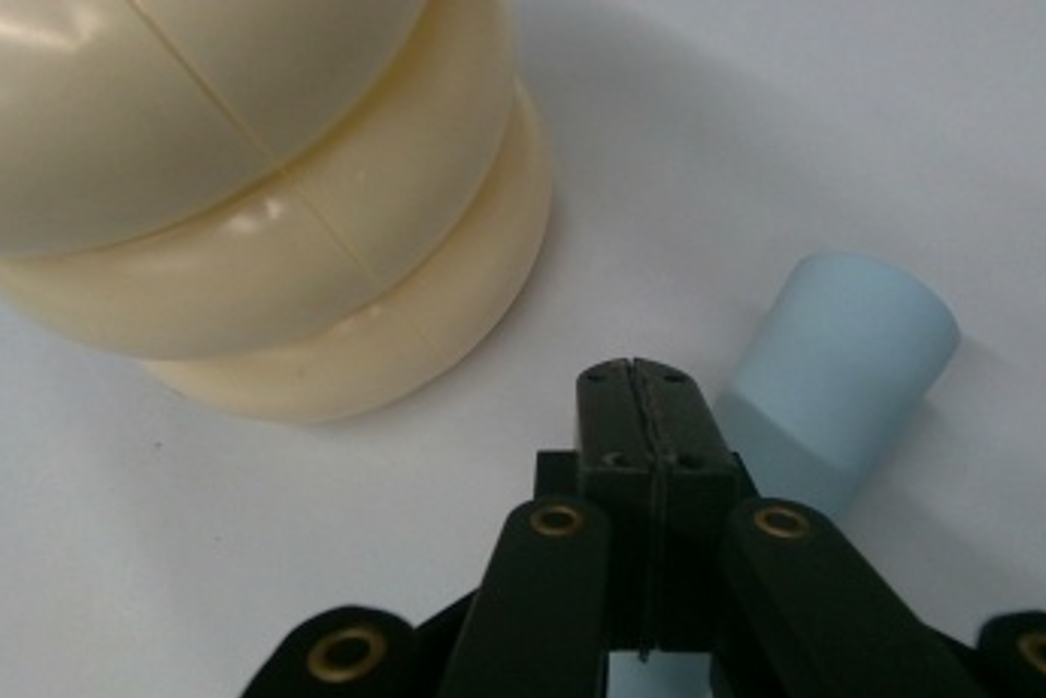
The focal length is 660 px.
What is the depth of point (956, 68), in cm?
15.4
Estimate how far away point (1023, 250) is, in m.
0.133
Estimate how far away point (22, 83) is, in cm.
6.4
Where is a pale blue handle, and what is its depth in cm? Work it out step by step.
Position in the image: (850, 350)
Opposite edges: (758, 338), (905, 423)
Size in pixels = √((905 - 758)² + (423 - 338)²) = 170 px
Real size ≈ 2.8 cm
Depth = focal length · real size / size in pixels = 660 · 2.8 / 170 = 10.9 cm
